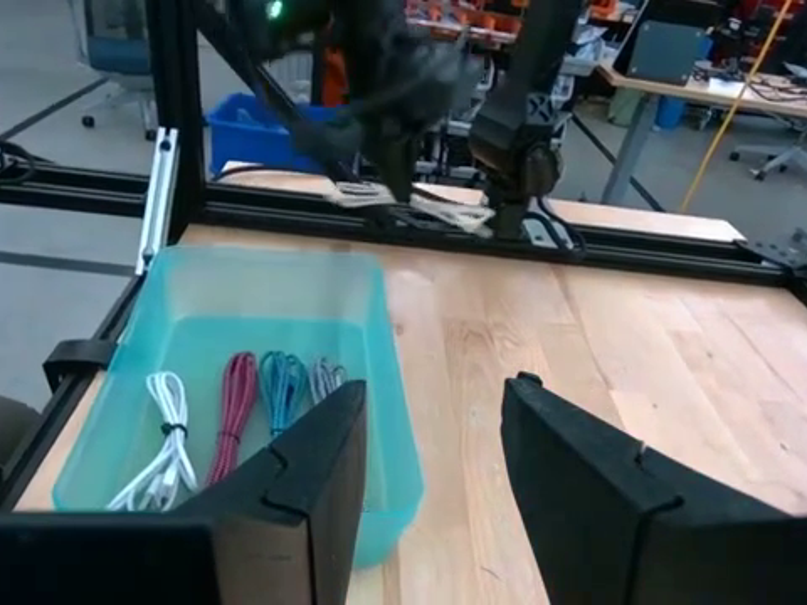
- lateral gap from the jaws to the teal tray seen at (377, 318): 12 mm to the left
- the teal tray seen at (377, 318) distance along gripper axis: 336 mm
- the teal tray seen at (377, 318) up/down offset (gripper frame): 118 mm down
